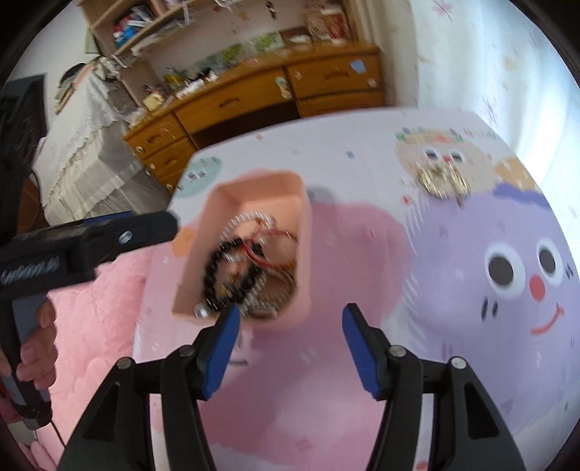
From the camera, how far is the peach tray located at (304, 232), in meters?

0.214 meters.

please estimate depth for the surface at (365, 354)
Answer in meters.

0.080 meters.

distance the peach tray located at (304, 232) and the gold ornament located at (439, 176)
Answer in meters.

0.205 meters.

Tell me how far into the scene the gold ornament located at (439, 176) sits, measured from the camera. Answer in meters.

0.238 meters.

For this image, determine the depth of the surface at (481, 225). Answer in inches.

7.5 inches.

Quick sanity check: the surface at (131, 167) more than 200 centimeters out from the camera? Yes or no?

No.

